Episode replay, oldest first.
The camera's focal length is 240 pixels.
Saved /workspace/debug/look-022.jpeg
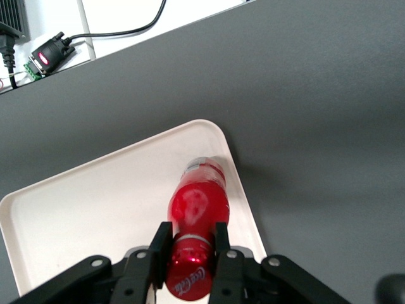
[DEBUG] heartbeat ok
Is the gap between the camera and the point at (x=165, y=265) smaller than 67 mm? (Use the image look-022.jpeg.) no
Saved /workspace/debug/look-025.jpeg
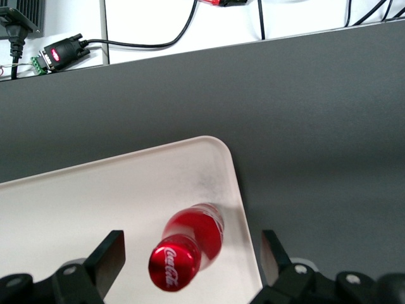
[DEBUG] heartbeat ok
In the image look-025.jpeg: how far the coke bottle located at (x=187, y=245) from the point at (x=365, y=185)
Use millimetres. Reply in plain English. approx 273 mm
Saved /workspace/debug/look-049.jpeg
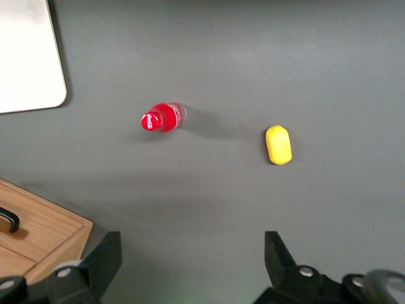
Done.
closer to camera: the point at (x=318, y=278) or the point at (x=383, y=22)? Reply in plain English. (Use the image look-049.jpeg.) The point at (x=318, y=278), it seems.
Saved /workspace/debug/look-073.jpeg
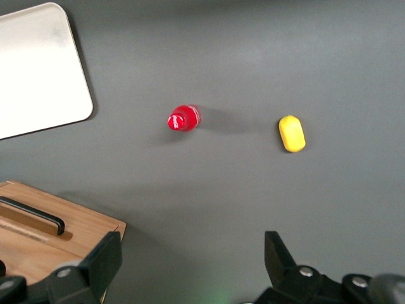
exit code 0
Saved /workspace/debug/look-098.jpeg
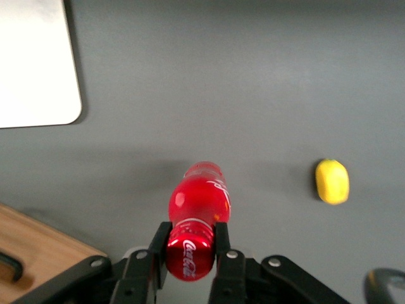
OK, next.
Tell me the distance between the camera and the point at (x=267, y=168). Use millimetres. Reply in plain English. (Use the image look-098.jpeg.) About 457 mm from the camera.
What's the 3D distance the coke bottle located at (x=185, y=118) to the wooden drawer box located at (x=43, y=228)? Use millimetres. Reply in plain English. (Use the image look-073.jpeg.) Straight line: 391 mm.
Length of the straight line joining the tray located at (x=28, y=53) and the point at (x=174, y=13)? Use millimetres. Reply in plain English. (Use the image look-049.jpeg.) Looks like 328 mm.
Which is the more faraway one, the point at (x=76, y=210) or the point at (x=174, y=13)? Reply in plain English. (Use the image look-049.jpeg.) Probably the point at (x=76, y=210).
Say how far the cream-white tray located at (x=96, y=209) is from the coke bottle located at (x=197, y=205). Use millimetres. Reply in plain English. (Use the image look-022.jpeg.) About 254 mm, straight-line.
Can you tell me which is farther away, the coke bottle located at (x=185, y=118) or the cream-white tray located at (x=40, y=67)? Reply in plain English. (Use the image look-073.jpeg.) The cream-white tray is deeper.
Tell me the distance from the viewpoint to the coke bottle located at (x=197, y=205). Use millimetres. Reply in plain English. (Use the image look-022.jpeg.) 163 mm from the camera.
